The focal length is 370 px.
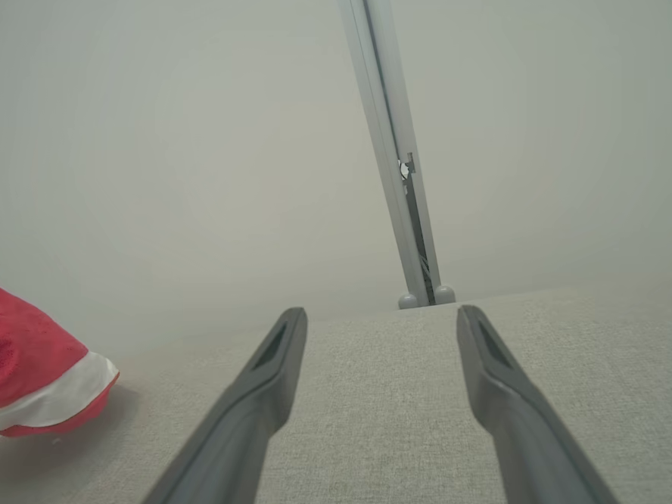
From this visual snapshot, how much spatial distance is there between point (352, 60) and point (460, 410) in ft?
1.775

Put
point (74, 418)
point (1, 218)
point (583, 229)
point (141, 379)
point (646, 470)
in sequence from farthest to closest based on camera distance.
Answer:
point (1, 218), point (583, 229), point (141, 379), point (74, 418), point (646, 470)

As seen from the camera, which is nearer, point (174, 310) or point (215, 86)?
point (215, 86)

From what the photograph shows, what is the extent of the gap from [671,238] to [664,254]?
31mm

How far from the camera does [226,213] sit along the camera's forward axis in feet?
2.422

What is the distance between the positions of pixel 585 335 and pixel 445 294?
423 millimetres

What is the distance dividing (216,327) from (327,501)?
0.676 m

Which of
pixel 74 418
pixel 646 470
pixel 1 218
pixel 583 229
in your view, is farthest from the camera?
pixel 1 218

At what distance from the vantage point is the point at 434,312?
16.43 inches

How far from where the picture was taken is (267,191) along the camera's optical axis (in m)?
0.704

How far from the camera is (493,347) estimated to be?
0.086 meters

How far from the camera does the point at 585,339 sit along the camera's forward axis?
29.1cm

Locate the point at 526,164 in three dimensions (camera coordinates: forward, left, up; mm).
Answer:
(594, -319, 148)

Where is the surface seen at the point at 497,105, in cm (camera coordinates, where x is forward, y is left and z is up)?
(57.1, -25.9, 23.7)

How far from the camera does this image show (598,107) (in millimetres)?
533

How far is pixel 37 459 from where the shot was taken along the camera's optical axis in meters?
0.358

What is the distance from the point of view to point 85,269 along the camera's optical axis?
0.859m

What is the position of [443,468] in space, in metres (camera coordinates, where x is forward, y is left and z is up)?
(0.220, -0.065, -0.133)

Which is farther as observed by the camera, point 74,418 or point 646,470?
point 74,418

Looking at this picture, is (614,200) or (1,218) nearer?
(614,200)

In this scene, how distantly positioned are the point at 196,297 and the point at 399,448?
68.2 centimetres

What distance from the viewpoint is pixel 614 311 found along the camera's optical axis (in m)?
0.317

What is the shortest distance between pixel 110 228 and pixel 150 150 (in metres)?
0.201
